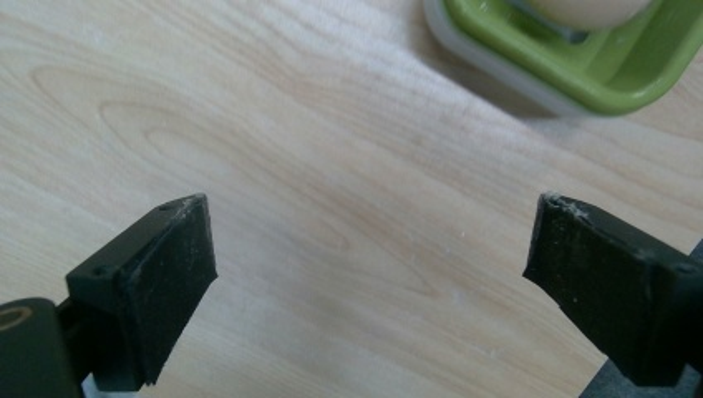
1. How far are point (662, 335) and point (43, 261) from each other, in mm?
Around 227 mm.
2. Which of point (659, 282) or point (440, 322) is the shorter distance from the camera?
Point (659, 282).
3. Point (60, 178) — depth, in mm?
Around 163 mm.
